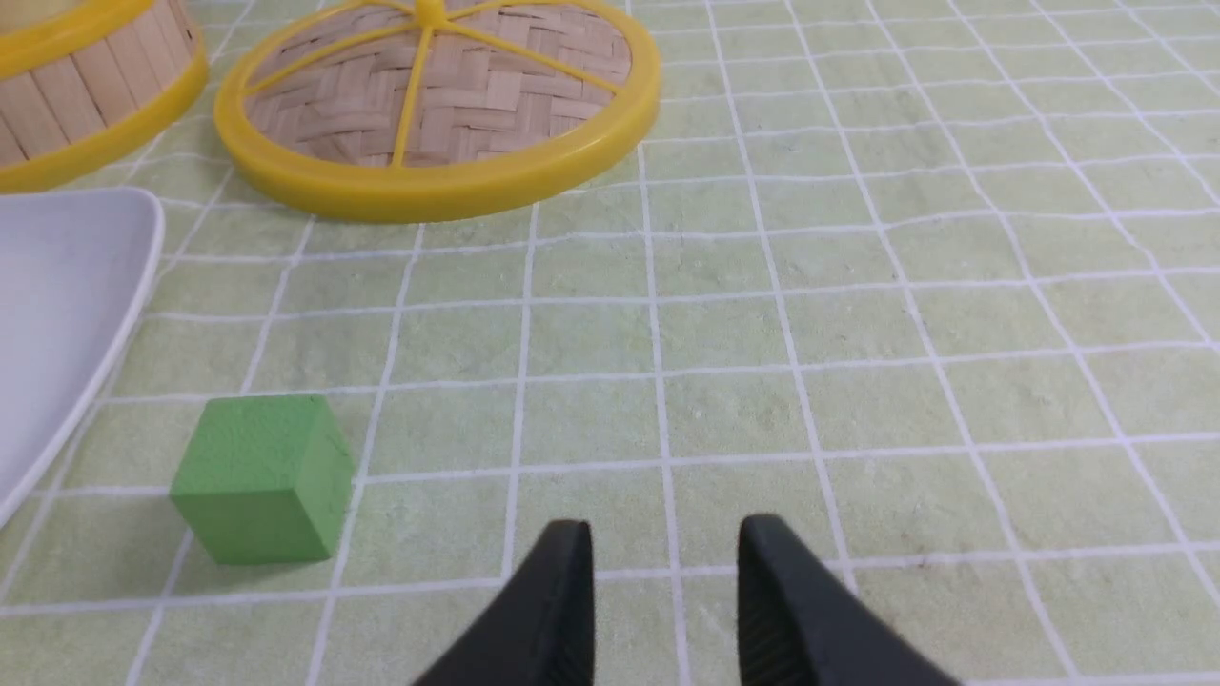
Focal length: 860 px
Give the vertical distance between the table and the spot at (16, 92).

Its height is 1.8 inches.

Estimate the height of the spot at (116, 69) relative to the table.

Its height is 1.5 inches.

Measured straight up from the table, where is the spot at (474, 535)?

It's 0.0 inches up.

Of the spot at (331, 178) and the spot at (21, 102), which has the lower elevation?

It's the spot at (331, 178).

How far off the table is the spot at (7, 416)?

It's 0.0 inches up.

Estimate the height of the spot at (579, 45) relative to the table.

It's 0.9 inches up.

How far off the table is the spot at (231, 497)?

Its height is 1.3 inches.

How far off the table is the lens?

It's 8.3 inches up.

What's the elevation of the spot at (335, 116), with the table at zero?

It's 0.9 inches up.

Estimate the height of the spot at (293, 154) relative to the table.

It's 0.7 inches up.

